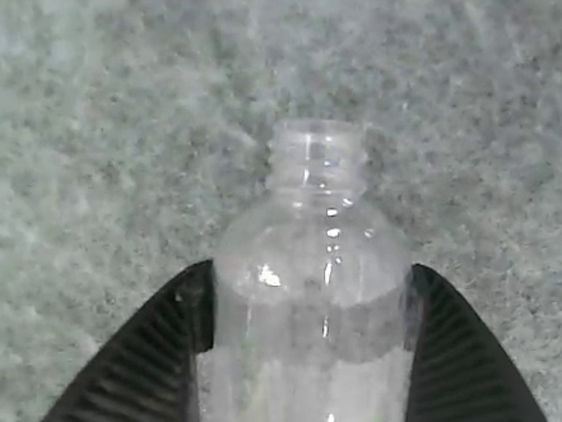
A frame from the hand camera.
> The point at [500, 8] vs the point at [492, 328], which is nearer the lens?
Pretty sure it's the point at [500, 8].
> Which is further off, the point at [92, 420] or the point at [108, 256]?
The point at [108, 256] sits farther back.
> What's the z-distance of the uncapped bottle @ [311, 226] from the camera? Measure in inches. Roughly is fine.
The uncapped bottle @ [311, 226] sits about 5 inches away.
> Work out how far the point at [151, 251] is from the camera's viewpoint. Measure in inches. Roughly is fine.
I'd estimate 5 inches.
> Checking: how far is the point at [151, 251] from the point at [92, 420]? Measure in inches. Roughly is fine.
It comes to 2 inches.
